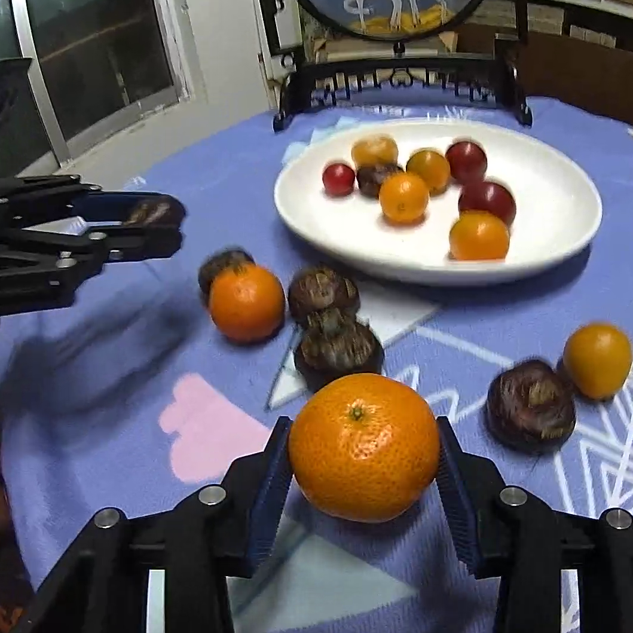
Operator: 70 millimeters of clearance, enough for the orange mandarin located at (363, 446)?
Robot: yes
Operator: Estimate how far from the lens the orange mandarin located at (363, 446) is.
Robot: About 9 centimeters.
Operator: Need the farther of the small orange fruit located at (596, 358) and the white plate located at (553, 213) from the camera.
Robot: The farther one is the white plate.
